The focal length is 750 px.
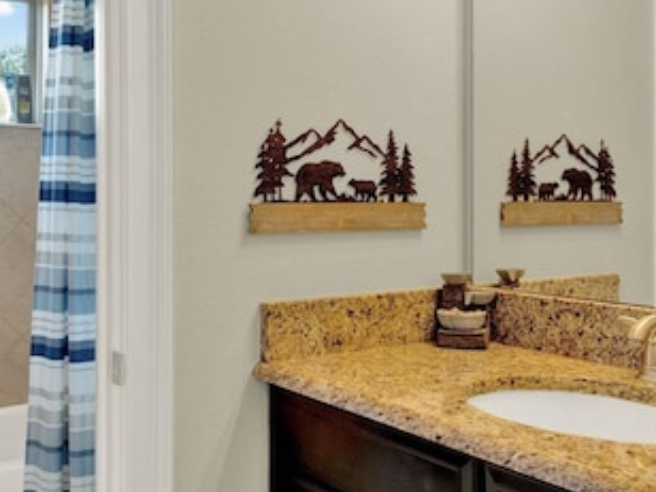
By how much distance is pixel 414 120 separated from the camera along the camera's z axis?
1691 mm

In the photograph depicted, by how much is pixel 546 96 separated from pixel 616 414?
2.38 feet

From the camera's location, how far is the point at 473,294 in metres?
1.70

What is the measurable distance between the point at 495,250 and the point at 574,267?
7.1 inches

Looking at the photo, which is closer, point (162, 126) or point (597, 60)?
point (162, 126)

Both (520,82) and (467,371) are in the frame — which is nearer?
(467,371)

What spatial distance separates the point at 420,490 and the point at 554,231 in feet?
2.55

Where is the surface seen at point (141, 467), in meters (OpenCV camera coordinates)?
(-0.34, 0.40, 1.38)

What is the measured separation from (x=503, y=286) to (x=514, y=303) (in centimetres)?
6

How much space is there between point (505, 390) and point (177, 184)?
713 mm

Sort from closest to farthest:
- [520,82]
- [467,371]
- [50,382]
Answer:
[467,371] → [520,82] → [50,382]

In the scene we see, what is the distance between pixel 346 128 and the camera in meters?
1.58

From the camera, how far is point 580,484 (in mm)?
939

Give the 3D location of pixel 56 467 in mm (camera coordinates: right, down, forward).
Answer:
(-751, 610, 2073)

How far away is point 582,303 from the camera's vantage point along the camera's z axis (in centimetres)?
157

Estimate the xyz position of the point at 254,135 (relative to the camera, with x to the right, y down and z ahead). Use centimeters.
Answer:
(-15, -22, 146)

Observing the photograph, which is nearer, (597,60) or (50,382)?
(597,60)

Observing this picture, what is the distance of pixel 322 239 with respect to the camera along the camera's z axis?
1.57 m

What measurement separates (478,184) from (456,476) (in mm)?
814

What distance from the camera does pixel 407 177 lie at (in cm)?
168

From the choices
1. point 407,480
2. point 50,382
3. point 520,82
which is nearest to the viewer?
point 407,480

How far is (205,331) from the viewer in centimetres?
142

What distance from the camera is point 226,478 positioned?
1.48 metres
